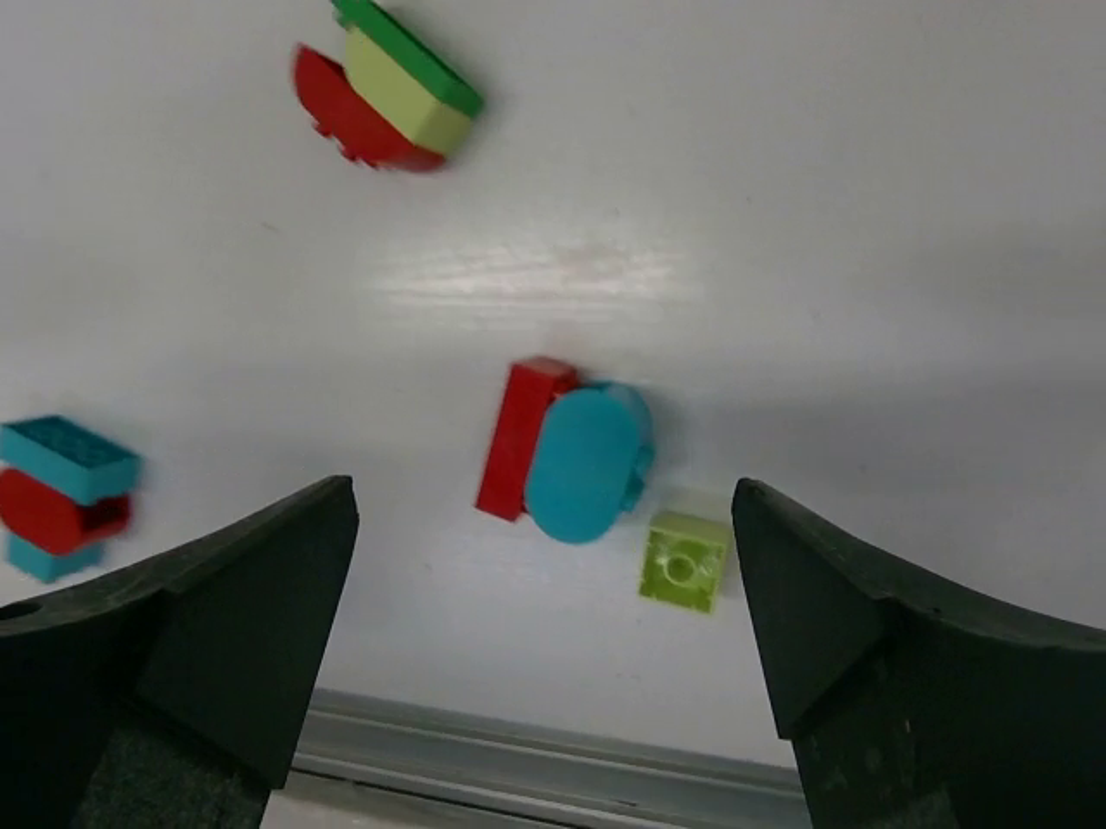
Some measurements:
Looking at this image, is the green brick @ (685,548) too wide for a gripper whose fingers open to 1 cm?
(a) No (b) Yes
(b) Yes
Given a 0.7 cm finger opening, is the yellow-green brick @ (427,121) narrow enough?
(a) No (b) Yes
(a) No
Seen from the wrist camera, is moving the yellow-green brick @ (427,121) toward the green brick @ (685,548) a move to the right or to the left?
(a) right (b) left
(a) right
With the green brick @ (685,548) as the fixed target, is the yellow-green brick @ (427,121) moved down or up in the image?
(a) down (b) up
(a) down
